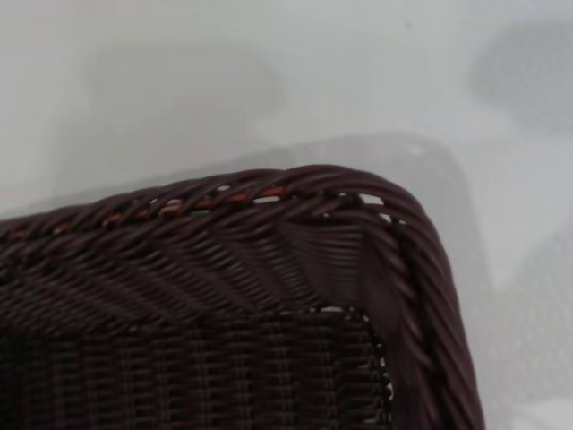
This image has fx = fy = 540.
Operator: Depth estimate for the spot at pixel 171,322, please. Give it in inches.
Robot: 11.2 inches.
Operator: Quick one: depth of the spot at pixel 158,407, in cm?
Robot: 28.2 centimeters.
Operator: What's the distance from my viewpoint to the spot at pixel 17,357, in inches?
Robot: 11.6 inches.
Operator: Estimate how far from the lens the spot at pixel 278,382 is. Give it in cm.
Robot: 27.5 centimeters.
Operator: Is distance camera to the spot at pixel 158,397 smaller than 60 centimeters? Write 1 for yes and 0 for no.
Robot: 1
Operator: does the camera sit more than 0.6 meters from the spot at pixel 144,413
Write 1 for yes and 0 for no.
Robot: 0
